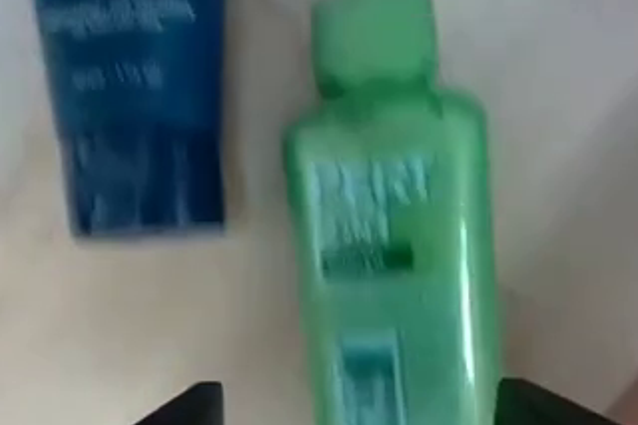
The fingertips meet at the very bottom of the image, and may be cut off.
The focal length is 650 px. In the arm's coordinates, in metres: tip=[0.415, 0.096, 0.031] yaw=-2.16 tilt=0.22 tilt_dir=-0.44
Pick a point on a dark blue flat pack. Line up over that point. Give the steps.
Dark blue flat pack: at (126, 90)
Where the gripper would land: (371, 404)
Error right in the picture ≈ -0.043 m
Error up in the picture ≈ 0.055 m
Picture right, in the arm's axes = (cos(yaw), sin(yaw)) = (cos(-2.16), sin(-2.16)) = (-0.556, -0.831)
Picture up, in the arm's axes = (-sin(yaw), cos(yaw)) = (0.831, -0.556)
Move = error right × picture right + error up × picture up = -0.043 × (-0.556, -0.831) + 0.055 × (0.831, -0.556) = (0.070, 0.005) m
New position = tip + move = (0.415, 0.096) + (0.070, 0.005) = (0.485, 0.101) m
Distance to move = √(0.070² + 0.005²) = 0.070 m
Lined up before the move (within 0.02 m)? 0.070 ≥ 0.02, so no
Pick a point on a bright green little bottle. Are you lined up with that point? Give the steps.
Bright green little bottle: at (391, 250)
Where the gripper would land: (371, 404)
Error right in the picture ≈ 0.003 m
Error up in the picture ≈ 0.028 m
Picture right, in the arm's axes = (cos(yaw), sin(yaw)) = (cos(-2.16), sin(-2.16)) = (-0.556, -0.831)
Picture up, in the arm's axes = (-sin(yaw), cos(yaw)) = (0.831, -0.556)
Move = error right × picture right + error up × picture up = 0.003 × (-0.556, -0.831) + 0.028 × (0.831, -0.556) = (0.022, -0.018) m
New position = tip + move = (0.415, 0.096) + (0.022, -0.018) = (0.437, 0.078) m
Distance to move = √(0.022² + (-0.018)²) = 0.028 m
Lined up (within 0.02 m)? 0.028 ≥ 0.02, so no
